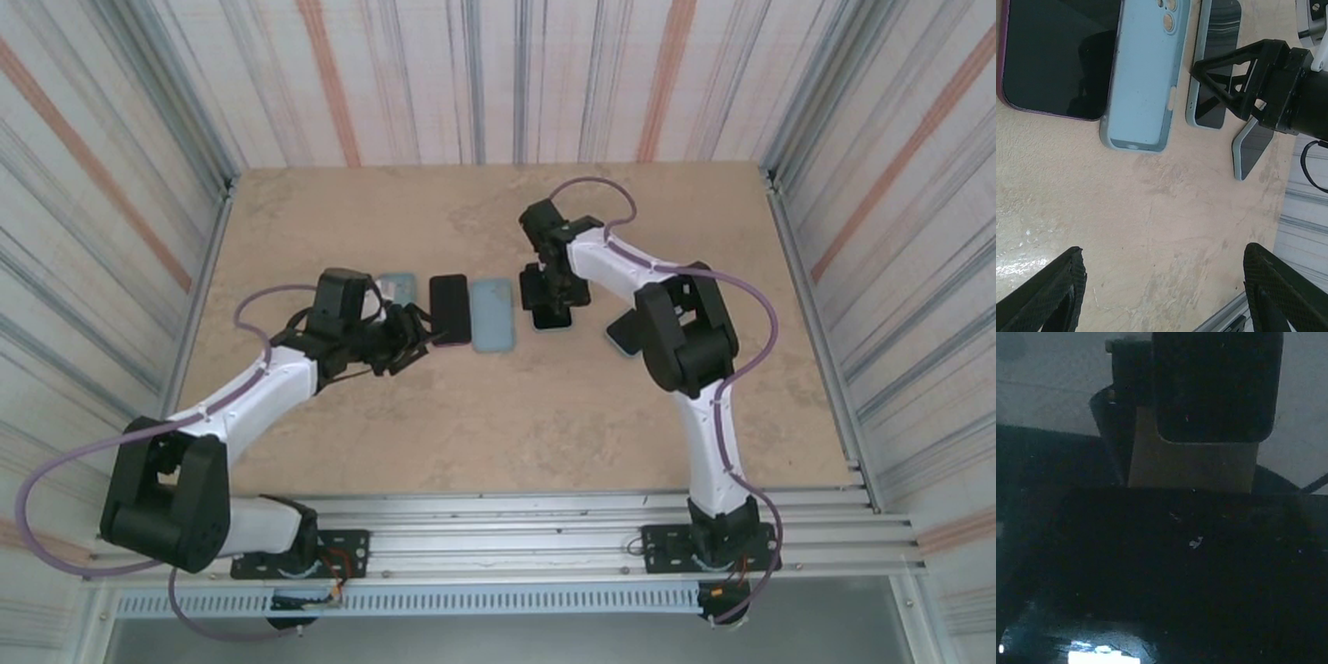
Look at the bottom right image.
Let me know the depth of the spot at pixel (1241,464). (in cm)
7.8 centimeters
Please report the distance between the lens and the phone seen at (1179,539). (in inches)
3.2 inches
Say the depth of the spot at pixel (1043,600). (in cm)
8.5 centimeters
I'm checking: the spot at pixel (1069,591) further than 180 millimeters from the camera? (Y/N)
N
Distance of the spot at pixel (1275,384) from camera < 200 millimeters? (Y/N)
Y
